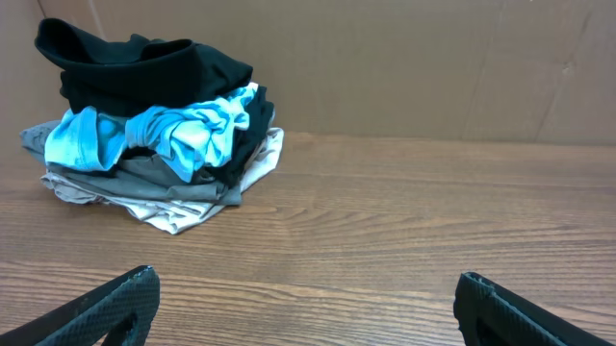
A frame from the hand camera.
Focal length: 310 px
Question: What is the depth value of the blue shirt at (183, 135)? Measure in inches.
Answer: Approx. 13.4 inches.

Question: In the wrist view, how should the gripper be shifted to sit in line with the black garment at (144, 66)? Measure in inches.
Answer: Left 6.2 inches, then up 1.3 inches.

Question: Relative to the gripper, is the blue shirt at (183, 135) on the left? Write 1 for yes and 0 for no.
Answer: 1

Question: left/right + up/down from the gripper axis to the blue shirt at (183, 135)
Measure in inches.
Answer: Left 5.4 inches, then down 1.6 inches.

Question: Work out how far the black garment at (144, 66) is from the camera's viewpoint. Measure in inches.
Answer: Approx. 11.8 inches.

